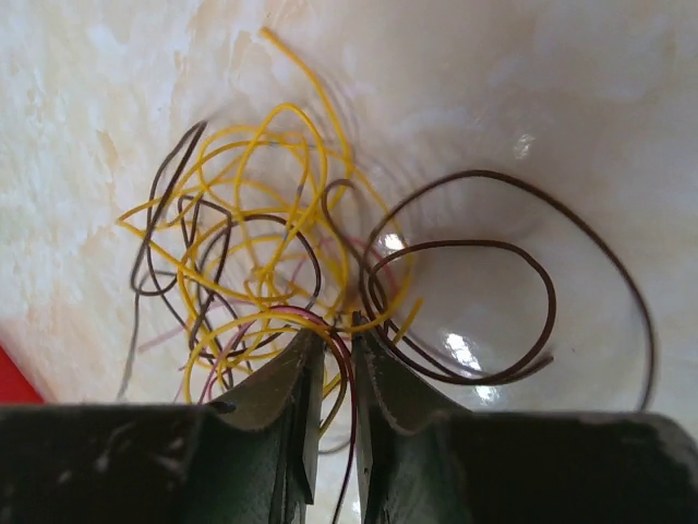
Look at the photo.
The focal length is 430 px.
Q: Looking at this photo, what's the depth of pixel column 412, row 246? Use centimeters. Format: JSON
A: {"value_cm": 14.0}
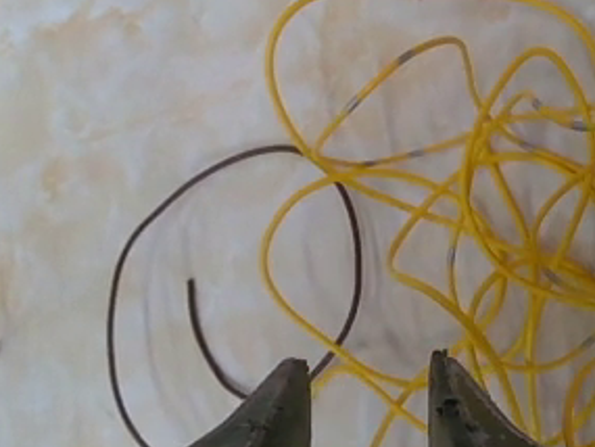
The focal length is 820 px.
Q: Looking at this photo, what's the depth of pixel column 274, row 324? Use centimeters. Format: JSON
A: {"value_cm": 23.6}
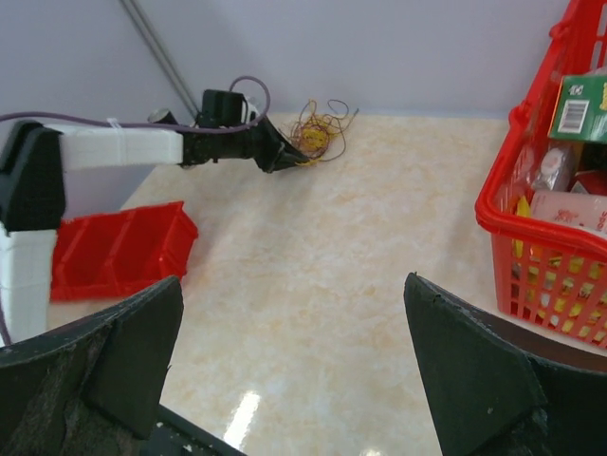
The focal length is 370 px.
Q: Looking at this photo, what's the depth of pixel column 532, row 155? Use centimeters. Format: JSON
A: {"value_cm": 43.4}
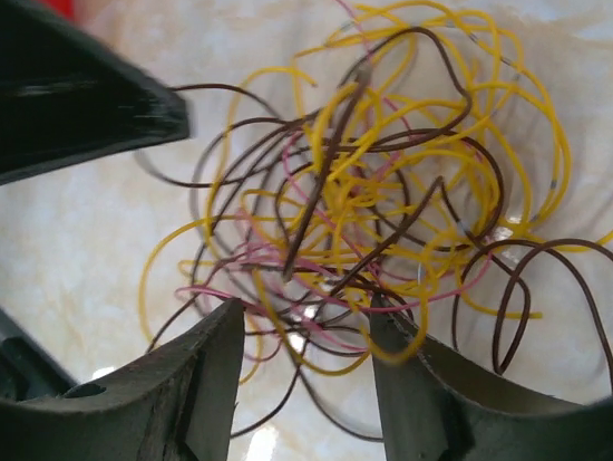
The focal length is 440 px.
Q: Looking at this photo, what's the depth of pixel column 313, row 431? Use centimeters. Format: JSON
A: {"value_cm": 19.3}
